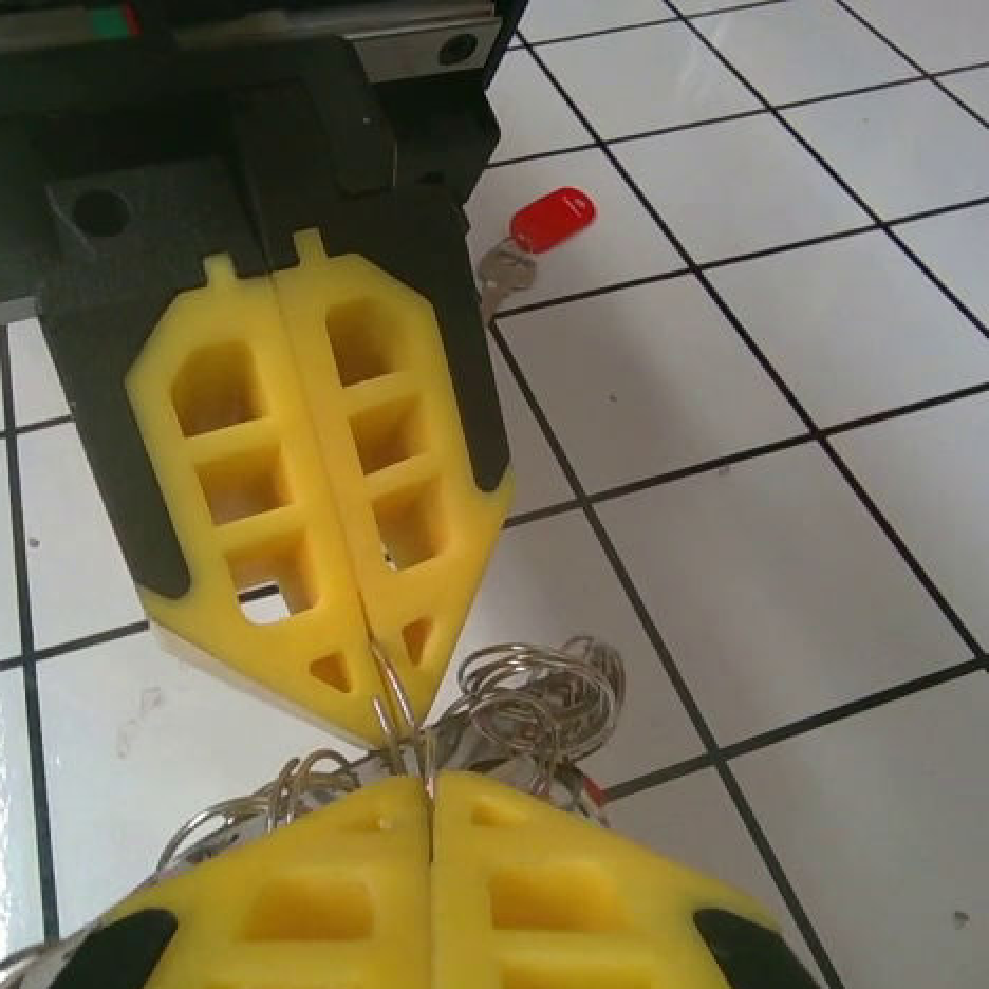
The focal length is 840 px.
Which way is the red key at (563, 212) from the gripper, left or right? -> right
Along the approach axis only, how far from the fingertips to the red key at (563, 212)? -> roughly 0.343m
